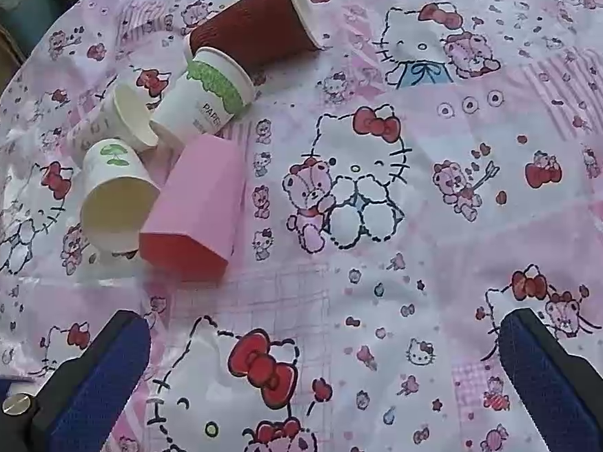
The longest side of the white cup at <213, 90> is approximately 9.1 cm.
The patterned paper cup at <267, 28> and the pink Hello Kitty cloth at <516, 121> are 23.5 cm apart.
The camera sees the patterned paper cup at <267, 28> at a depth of 37.2 cm.
